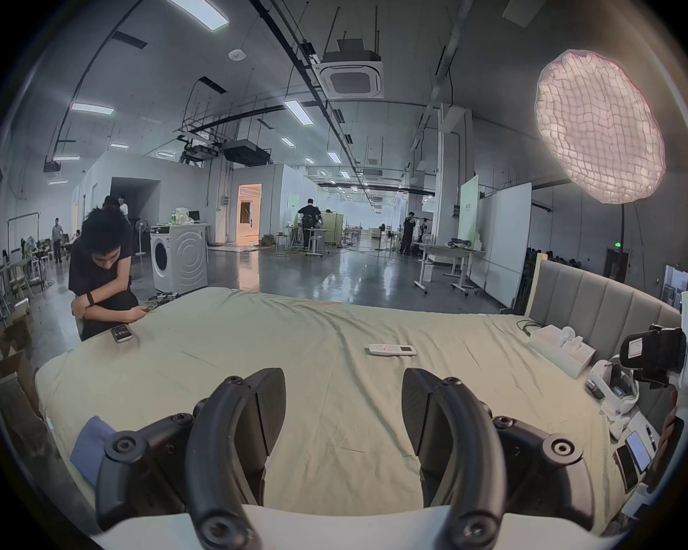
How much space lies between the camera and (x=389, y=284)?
3.516 meters

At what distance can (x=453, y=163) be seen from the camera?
5.136m

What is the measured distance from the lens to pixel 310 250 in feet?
19.662

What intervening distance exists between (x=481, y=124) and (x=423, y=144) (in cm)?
216.3

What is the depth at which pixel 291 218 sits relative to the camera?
7133 millimetres

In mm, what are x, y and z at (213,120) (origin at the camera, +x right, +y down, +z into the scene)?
(-4003, -4745, 4475)

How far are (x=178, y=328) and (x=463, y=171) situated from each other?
6.961 meters

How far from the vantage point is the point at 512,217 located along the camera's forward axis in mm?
2386

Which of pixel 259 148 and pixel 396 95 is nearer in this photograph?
pixel 396 95

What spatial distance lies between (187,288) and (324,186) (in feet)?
20.161

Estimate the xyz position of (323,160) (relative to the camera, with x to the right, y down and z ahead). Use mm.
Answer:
(-770, -4320, 7170)

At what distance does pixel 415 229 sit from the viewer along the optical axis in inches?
255.20

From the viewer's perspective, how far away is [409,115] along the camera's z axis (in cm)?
516.5

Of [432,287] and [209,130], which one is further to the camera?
[209,130]

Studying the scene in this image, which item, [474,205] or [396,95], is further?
[396,95]

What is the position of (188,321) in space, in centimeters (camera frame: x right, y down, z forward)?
(-63.2, 18.5, 69.7)

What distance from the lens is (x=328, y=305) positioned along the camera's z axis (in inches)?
39.69

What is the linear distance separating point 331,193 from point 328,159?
1476 mm

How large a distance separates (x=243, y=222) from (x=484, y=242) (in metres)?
7.477

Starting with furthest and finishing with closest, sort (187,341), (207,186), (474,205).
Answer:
(207,186) → (474,205) → (187,341)

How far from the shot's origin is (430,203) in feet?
21.492

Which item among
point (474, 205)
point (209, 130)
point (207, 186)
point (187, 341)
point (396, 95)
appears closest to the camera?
point (187, 341)

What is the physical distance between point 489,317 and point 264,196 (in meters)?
7.423
